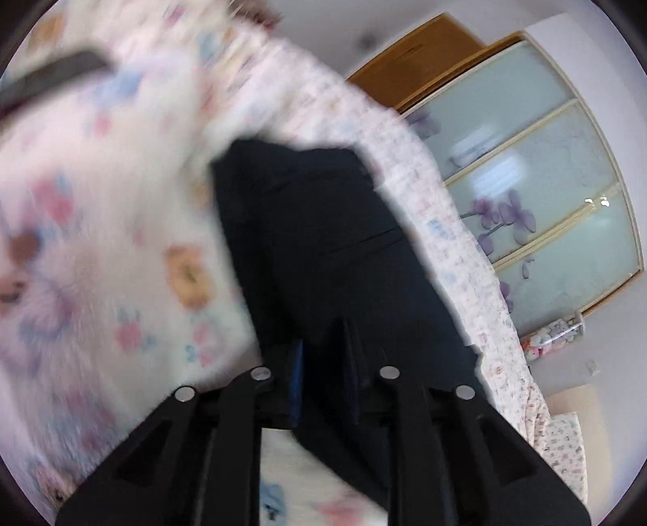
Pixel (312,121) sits 23.7 cm from the camera.
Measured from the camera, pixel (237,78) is 17.3 cm away.
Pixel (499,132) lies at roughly 149.0 cm from the camera.
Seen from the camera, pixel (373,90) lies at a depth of 225.1 cm.
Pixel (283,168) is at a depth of 14.4 cm.
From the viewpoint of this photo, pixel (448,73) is 150.6 cm away.
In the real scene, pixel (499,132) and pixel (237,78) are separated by 223.1 cm, point to point.
